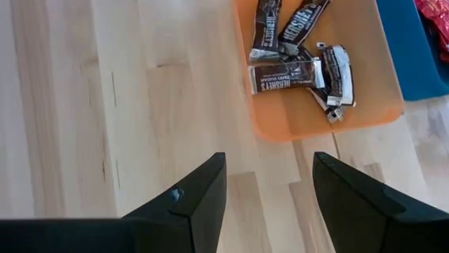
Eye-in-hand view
### In the wrist view, how should the gripper be shifted to sit in line with the dark brown candy at (296, 74) (m)? Format: JSON Use signs: + is right and down.
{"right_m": 0.032, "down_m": -0.010}

### Should the TCP slide left or right to align with the orange bin at (289, 118)? Format: JSON
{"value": "right"}

### Moving forward 0.2 m along where it's aimed, does the hand stay short of the dark brown candy at (296, 74)? Format: JSON
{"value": false}

